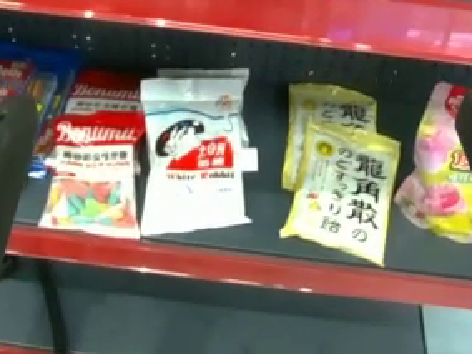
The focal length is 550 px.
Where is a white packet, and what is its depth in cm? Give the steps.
Pixel: (195, 193)
Opposite edges: (195, 78), (195, 230)
Size in pixels = 230 − 78 = 152 px
True size ≈ 21.6 cm
Distance from the camera = focal length × true size ÷ size in pixels = 550 × 21.6 ÷ 152 = 78.2 cm
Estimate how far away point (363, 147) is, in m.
0.776
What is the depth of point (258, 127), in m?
0.814
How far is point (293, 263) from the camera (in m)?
0.693
